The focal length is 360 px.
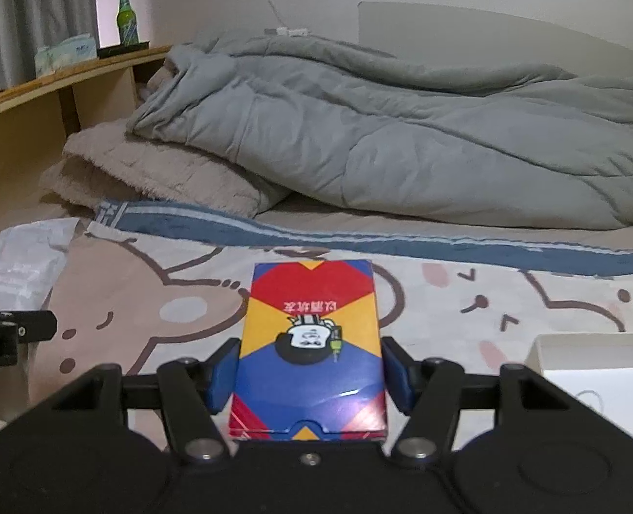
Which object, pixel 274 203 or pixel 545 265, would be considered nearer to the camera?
pixel 545 265

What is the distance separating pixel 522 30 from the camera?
801 mm

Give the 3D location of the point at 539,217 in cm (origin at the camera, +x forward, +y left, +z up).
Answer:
(54.9, -39.2, 6.9)

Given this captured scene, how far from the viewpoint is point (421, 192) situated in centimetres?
58.3

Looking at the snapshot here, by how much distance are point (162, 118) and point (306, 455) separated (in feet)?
1.987

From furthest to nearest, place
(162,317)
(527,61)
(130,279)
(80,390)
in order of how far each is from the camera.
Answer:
(527,61)
(130,279)
(162,317)
(80,390)

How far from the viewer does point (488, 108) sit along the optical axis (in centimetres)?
64.5

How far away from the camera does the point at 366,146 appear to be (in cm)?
61.4

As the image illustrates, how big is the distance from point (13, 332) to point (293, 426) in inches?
4.96

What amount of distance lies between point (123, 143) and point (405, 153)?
1.664 ft

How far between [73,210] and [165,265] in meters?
0.361

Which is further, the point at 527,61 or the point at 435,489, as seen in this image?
the point at 527,61

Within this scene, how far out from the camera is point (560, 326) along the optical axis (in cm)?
35.8

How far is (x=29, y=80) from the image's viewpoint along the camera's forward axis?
701 mm

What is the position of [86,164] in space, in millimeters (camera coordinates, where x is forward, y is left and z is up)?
(625, 475, 190)

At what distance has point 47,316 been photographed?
15.0cm

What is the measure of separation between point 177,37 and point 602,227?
1346mm

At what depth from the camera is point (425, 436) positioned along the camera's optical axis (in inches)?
2.34

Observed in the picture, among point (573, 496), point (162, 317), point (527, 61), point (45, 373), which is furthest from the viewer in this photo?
point (527, 61)

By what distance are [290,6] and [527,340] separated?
1086 mm

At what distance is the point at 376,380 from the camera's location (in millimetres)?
112

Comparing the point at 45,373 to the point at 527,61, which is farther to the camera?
the point at 527,61

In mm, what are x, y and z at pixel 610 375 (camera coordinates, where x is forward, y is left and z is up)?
(285, -323, -131)
